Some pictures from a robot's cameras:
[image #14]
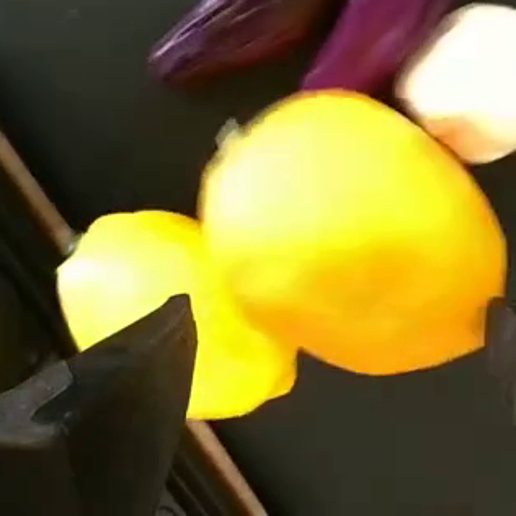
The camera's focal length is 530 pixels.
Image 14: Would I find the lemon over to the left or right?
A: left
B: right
B
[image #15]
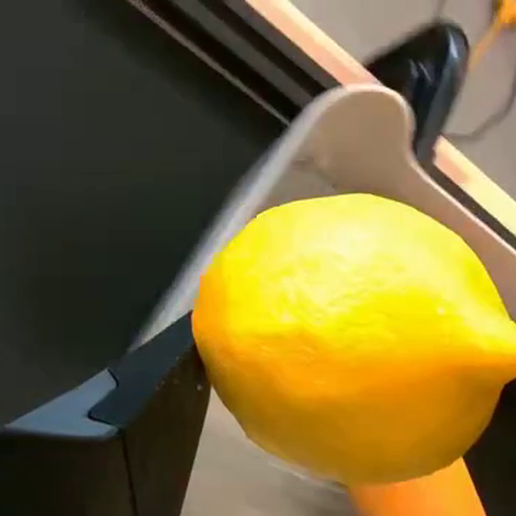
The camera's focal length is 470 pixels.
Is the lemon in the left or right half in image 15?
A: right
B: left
A
